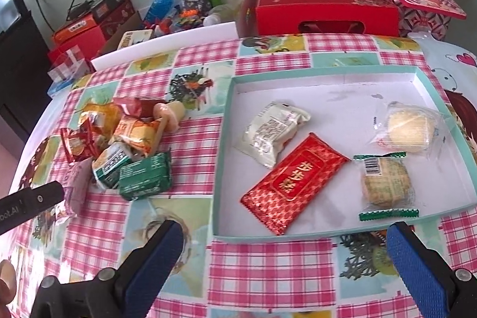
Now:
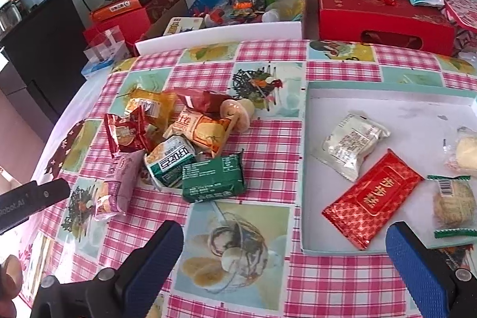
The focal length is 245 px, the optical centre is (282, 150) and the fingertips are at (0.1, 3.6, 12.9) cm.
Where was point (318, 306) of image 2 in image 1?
[239, 294]
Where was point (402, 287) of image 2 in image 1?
[329, 275]
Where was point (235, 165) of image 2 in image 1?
[162, 163]
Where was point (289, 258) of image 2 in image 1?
[211, 246]
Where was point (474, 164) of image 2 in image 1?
[406, 139]
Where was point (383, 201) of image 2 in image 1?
[300, 185]
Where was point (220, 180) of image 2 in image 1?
[148, 177]
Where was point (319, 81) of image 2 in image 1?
[245, 76]
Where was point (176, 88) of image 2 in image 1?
[117, 99]
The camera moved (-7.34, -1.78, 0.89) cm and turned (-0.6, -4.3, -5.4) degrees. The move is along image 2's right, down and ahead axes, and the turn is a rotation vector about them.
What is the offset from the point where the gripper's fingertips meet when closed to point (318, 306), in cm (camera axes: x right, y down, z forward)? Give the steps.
Match in image 1: (239, 294)
Lens distortion: too large to triangulate
Depth by eye ≈ 20.1 cm
Right of the camera ≈ 3.5 cm
Down from the camera ≈ 15.1 cm
Offset = (right, down, depth) - fingertips = (3.5, 15.1, 20.1) - (0.1, 3.6, 12.9) = (3.4, 11.5, 7.2) cm
If I closed now, would that point be between the fingertips? no
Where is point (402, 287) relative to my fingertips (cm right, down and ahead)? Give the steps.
Match in image 1: (329, 275)
Lens distortion: too large to triangulate
Depth by eye ≈ 20.0 cm
Right of the camera ≈ 12.2 cm
Down from the camera ≈ 14.0 cm
Offset = (right, down, depth) - fingertips = (12.2, 14.0, 20.0) - (0.1, 3.6, 12.9) = (12.1, 10.4, 7.1) cm
If I closed now, would that point be between the fingertips? no
